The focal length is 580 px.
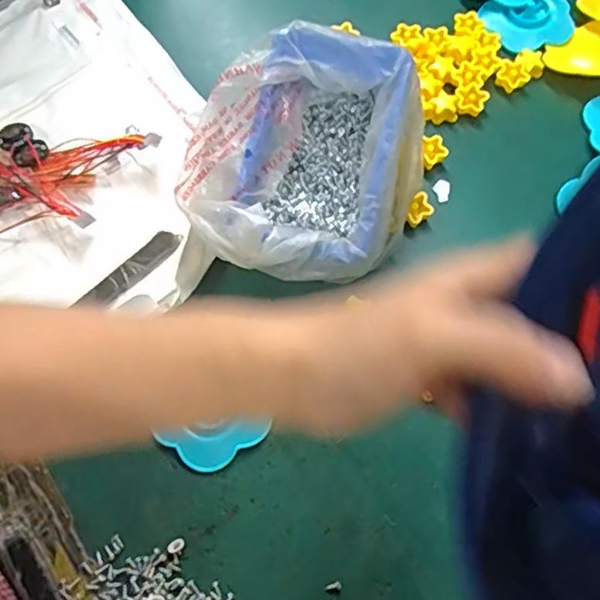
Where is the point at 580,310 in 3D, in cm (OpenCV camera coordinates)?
(9.7, 0.4, 20.2)

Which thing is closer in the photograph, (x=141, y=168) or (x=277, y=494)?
(x=277, y=494)

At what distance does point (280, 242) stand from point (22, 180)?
21.5 centimetres

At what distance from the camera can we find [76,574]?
1.168ft

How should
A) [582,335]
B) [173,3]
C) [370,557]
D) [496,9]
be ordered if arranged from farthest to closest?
[173,3] → [496,9] → [370,557] → [582,335]

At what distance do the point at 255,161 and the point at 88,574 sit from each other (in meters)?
0.284

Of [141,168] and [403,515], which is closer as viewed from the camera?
[403,515]

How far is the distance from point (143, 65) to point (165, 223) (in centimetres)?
14.5

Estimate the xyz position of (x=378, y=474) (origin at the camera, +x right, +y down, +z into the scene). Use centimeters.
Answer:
(5.1, 11.3, 37.7)

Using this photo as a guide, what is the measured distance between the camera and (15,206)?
0.435 meters

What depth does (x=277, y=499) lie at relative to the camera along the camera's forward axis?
0.376m

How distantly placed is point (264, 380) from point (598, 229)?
5.00 inches

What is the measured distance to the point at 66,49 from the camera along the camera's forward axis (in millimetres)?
510

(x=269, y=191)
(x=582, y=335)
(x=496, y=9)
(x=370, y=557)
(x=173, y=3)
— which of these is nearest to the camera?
(x=582, y=335)

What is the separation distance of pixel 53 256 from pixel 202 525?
0.234m

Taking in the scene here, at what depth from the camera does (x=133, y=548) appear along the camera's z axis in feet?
1.186

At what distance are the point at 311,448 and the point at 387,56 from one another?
0.872ft

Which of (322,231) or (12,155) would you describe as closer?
(322,231)

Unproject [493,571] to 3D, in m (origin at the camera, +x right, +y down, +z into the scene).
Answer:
(0.073, 0.102, 0.219)

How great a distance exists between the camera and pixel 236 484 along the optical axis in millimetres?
379

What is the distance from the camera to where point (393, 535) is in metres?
0.363

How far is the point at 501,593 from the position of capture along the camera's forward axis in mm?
218

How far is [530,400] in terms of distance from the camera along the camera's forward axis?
0.186 metres
